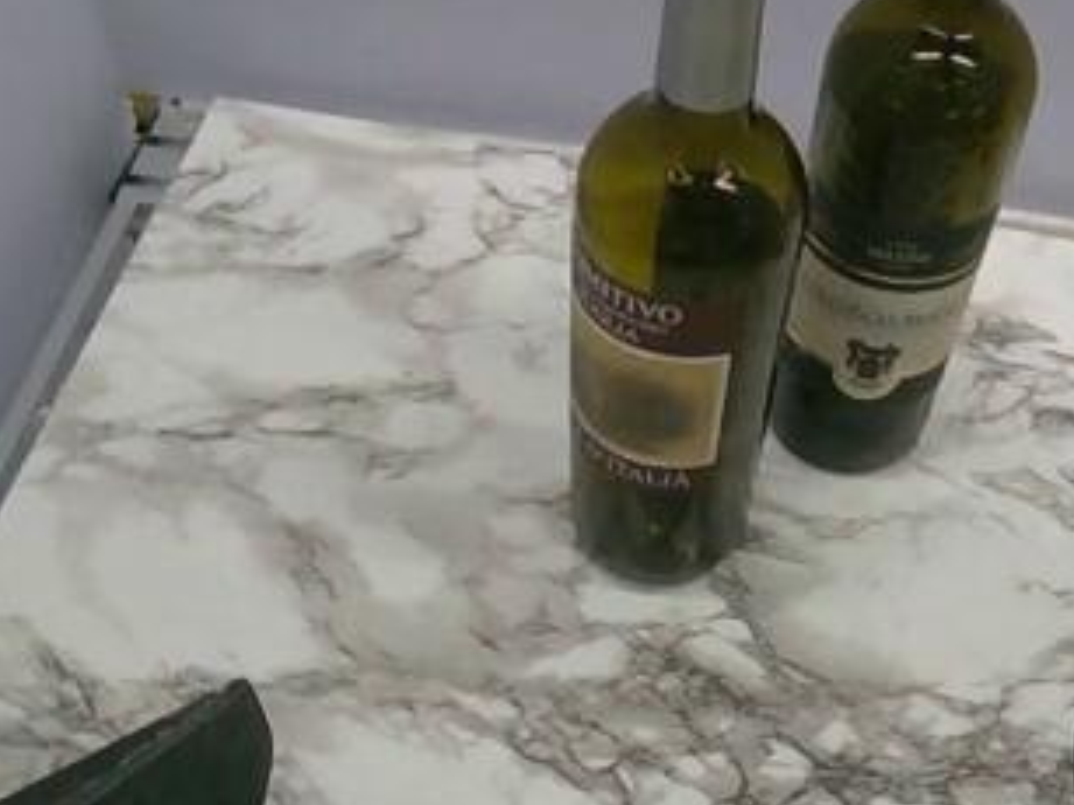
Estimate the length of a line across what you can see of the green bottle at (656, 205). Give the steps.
Physical size ≈ 7.1 cm
Edges: (575, 204), (806, 208)
Size in the image = √((806 − 575)² + (208 − 204)²) = 231 px
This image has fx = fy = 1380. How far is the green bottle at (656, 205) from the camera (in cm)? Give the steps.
Depth = focal length × physical size ÷ size in the image = 1380 × 7.1 ÷ 231 = 42.4 cm
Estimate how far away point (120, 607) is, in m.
0.534
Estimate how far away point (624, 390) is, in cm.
46.3
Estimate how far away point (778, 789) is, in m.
0.522
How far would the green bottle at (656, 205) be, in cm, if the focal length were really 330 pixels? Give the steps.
Depth = focal length × physical size ÷ size in the image = 330 × 7.1 ÷ 231 = 10.1 cm
